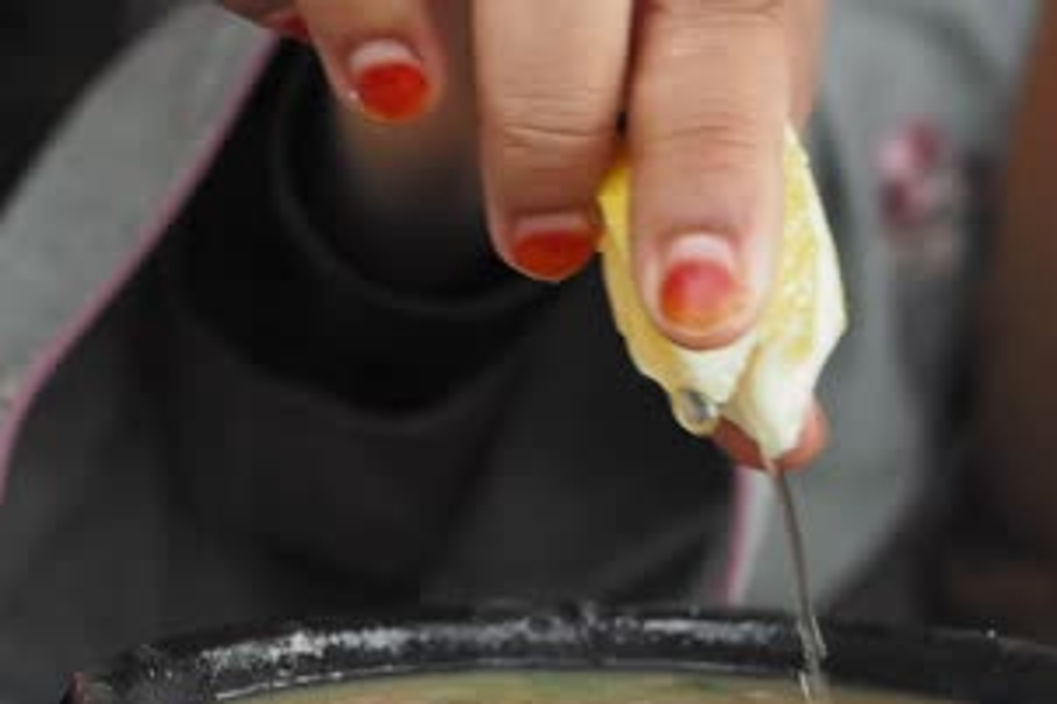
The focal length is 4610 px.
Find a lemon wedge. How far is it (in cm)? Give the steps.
Pixel: (757, 355)
Edge pixels: (624, 162), (771, 457)
Apparent size = sqrt((771 - 624)**2 + (457 - 162)**2) = 330 px
Actual size ~ 4.8 cm
Depth = focal length * actual size / apparent size = 4610 * 4.8 / 330 = 67.1 cm
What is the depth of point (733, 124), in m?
0.678
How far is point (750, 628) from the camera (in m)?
0.734
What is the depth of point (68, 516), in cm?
101.4
